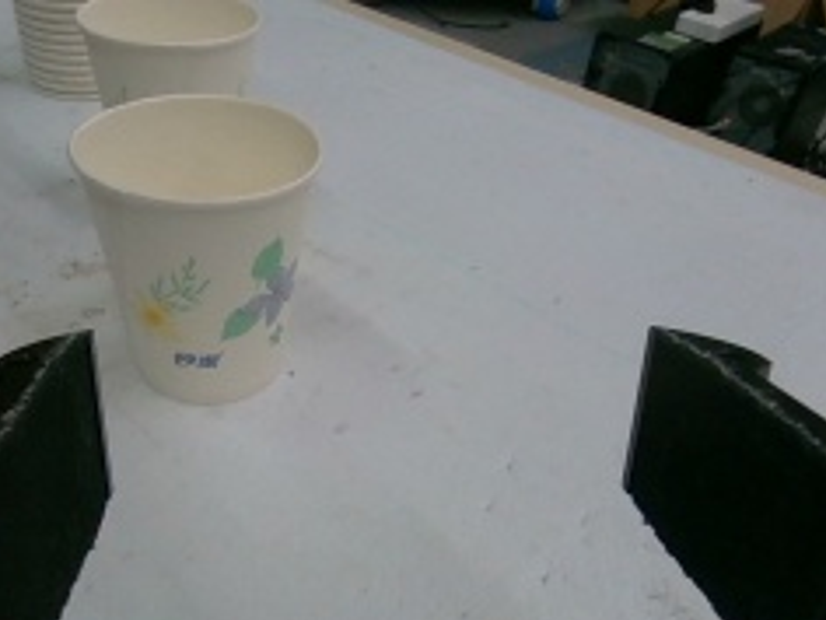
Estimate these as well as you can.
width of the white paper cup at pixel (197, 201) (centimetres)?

5.7 centimetres.

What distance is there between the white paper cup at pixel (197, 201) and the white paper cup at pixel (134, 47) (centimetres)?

12.2 centimetres.

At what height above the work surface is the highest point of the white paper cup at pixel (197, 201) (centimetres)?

8.0 centimetres.

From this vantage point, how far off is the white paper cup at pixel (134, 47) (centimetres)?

28.1 centimetres.

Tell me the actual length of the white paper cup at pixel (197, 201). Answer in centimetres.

9.8 centimetres.

